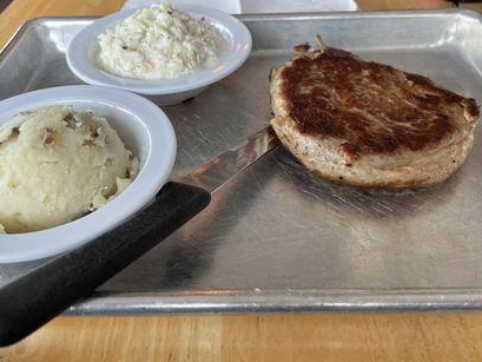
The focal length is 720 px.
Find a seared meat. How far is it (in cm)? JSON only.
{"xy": [369, 122], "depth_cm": 44.9}
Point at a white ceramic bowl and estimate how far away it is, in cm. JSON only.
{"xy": [160, 87], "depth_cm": 49.7}
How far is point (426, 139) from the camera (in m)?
0.434
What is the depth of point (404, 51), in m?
0.586
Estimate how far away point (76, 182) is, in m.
0.411
